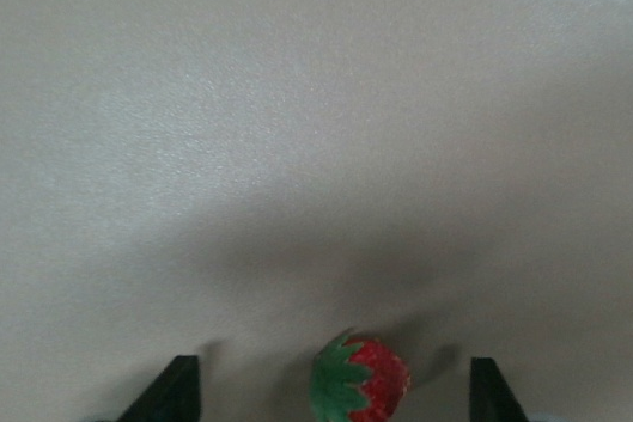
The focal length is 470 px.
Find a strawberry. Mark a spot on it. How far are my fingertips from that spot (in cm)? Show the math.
Where the fingertips would meet: at (336, 368), depth ≈ 16.4 cm
Strawberry: at (359, 379), depth ≈ 14.6 cm
Ahead = object depth − fingertip depth = 14.6 − 16.4 = -1.8 cm
Right of the fingertips ≈ 0.9 cm
Down from the fingertips ≈ -0.3 cm
Straight-line distance = √(ahead² + right² + down²) = √((-1.8)² + 0.9² + (-0.3)²) = 2.0 cm
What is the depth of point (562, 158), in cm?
17.9
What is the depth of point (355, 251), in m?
0.166
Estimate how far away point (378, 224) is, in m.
0.167
